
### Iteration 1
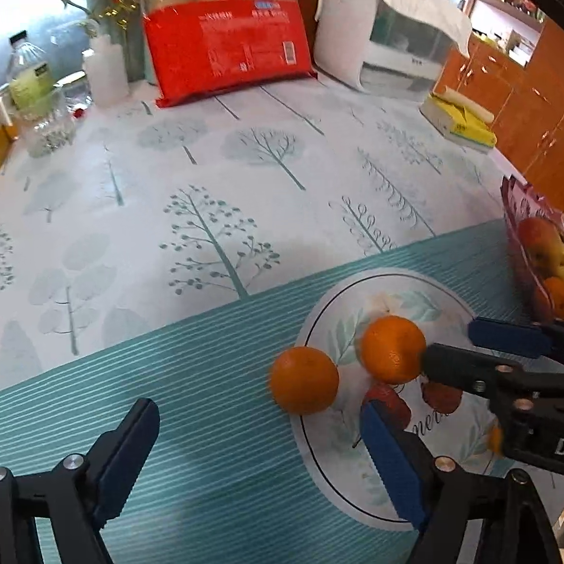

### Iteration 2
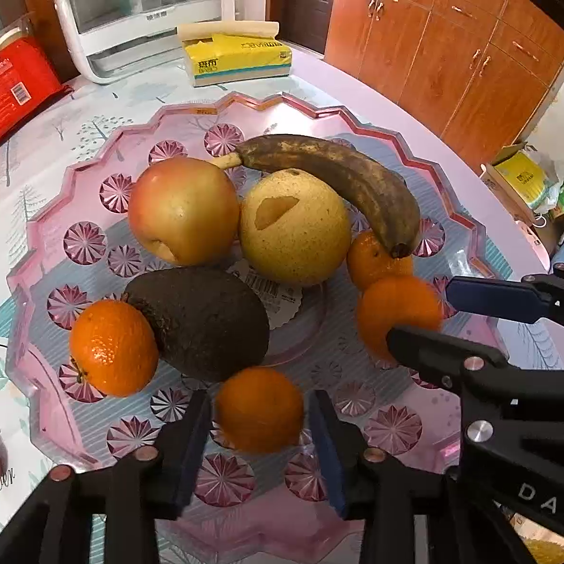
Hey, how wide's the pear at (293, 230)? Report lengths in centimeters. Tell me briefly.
The pear at (293, 230) measures 6.1 centimeters across.

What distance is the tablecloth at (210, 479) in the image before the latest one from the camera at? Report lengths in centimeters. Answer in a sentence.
Looking through the camera, the tablecloth at (210, 479) in the image before the latest one is about 15.5 centimeters away.

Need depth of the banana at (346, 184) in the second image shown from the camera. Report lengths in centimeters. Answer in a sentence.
The banana at (346, 184) in the second image shown lies at roughly 14.9 centimeters from the camera.

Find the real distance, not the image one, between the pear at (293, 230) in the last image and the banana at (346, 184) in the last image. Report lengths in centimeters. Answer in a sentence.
In the real scene, the pear at (293, 230) in the last image and the banana at (346, 184) in the last image are separated by 4.6 centimeters, point to point.

